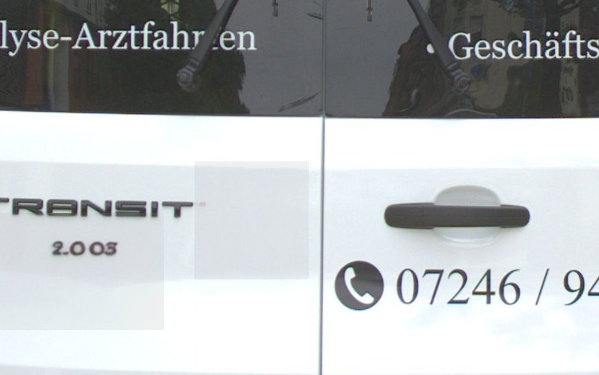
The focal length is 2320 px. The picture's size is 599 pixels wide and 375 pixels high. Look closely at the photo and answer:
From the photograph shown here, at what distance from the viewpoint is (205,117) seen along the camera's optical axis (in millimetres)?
3764

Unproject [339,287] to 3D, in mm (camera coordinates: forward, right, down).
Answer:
(3758, 66, 160)

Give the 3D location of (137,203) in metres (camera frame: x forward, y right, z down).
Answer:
(3.78, -0.26, 0.02)

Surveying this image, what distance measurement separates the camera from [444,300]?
3.81 m

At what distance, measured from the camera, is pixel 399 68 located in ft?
12.4

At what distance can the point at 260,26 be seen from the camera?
3.82m

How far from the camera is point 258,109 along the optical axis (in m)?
3.83

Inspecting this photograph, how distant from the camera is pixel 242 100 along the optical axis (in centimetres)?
382

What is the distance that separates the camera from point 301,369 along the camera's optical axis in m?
3.72

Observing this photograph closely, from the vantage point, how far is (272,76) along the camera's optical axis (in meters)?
3.79

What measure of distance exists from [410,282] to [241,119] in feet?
1.27

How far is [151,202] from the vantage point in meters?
3.80

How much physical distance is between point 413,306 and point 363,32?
17.8 inches

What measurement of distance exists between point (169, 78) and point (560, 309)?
0.76 m

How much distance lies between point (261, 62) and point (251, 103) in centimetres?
7

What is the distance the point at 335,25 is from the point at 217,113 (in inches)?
9.6

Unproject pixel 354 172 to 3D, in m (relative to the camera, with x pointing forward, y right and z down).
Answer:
(3.78, 0.09, -0.02)

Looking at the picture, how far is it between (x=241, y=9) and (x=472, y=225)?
51cm
